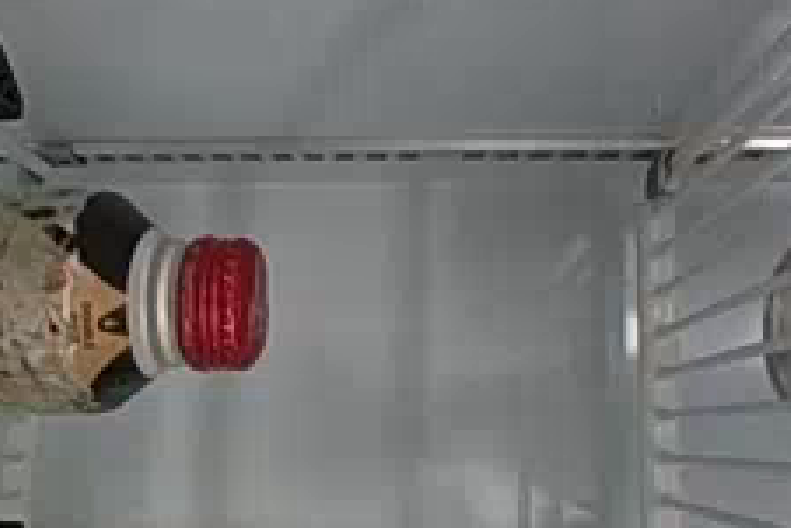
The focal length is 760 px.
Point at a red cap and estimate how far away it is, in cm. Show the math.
Location: (225, 267)
Endpoints: (224, 239), (224, 368)
Span in pixels = 368 − 239 = 129 px
True span ≈ 3.5 cm
Distance from the camera = focal length × true span ÷ span in pixels = 760 × 3.5 ÷ 129 = 20.6 cm
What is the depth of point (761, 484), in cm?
32.5
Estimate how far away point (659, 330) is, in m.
0.305
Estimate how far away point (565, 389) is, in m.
0.343
